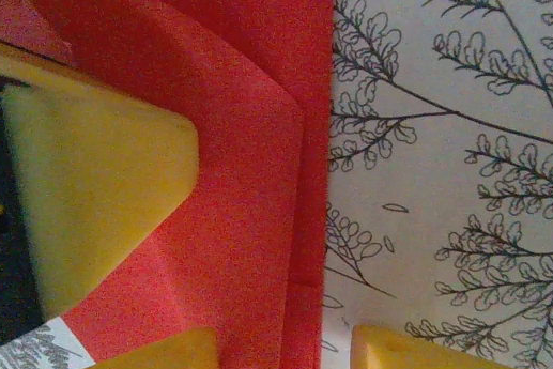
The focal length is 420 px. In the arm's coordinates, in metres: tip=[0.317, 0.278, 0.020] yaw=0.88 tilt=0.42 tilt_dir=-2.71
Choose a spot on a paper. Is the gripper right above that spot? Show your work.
Paper: at (245, 145)
Going straight down, the gripper lands at: (292, 336)
Error right in the image ≈ -0.009 m
Error up in the image ≈ 0.044 m
Image right, in the arm's axes = (cos(yaw), sin(yaw)) = (cos(0.88), sin(0.88)) = (0.637, 0.771)
Image up, in the arm's axes = (-sin(yaw), cos(yaw)) = (-0.771, 0.637)
Move = error right * image right + error up * image up = -0.009 * (0.637, 0.771) + 0.044 * (-0.771, 0.637) = (-0.040, 0.021) m
Target = tip + move = (0.317, 0.278) + (-0.040, 0.021) = (0.277, 0.299) m
Length of the move = sqrt((-0.040)^2 + 0.021^2) = 0.045 m
Lined up (within 0.02 m)? 0.045 >= 0.02, so no
